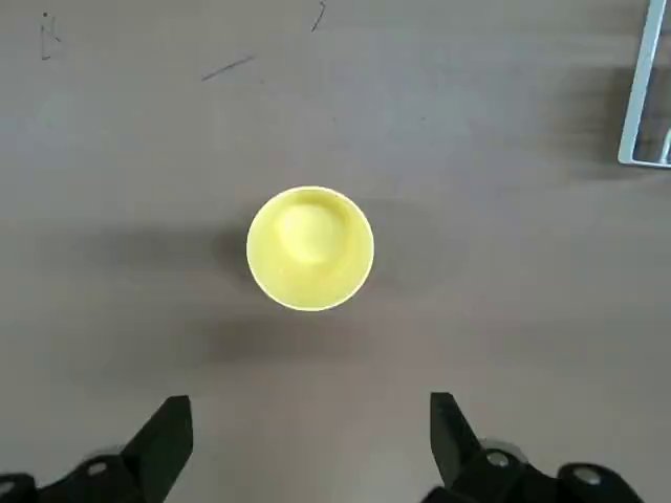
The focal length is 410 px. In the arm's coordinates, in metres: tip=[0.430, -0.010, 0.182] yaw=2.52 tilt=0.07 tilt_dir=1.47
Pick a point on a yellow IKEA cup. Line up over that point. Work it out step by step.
Yellow IKEA cup: at (311, 250)
Going straight down, the gripper lands at: (318, 314)
Error right in the picture ≈ -0.005 m
Error up in the picture ≈ 0.027 m
Picture right, in the arm's axes = (cos(yaw), sin(yaw)) = (cos(2.52), sin(2.52)) = (-0.813, 0.582)
Picture up, in the arm's axes = (-sin(yaw), cos(yaw)) = (-0.582, -0.813)
Move = error right × picture right + error up × picture up = -0.005 × (-0.813, 0.582) + 0.027 × (-0.582, -0.813) = (-0.012, -0.025) m
New position = tip + move = (0.430, -0.010) + (-0.012, -0.025) = (0.418, -0.035) m
Distance to move = √((-0.012)² + (-0.025)²) = 0.028 m
Lined up before moving (within 0.02 m)? 0.028 ≥ 0.02, so no
